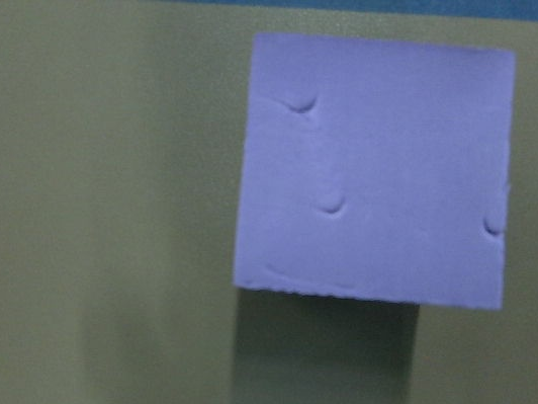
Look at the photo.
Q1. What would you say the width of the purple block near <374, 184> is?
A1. 6.0 centimetres

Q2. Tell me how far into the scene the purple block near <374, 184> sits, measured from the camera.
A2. 10.7 centimetres

